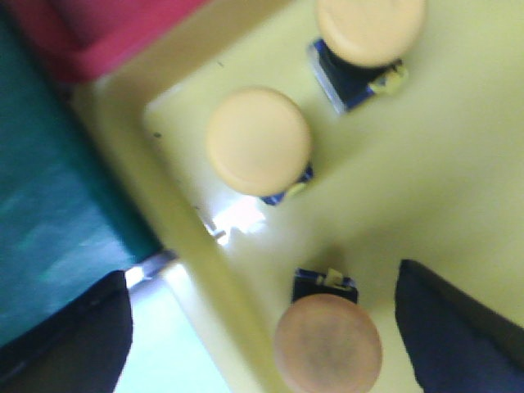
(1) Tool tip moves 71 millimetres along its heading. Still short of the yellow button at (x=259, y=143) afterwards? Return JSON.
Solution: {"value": false}
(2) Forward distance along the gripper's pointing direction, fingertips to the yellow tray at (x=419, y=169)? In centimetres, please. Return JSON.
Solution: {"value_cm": 10.5}
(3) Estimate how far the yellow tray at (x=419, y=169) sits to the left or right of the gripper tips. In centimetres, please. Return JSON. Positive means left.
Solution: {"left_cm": -8.0}
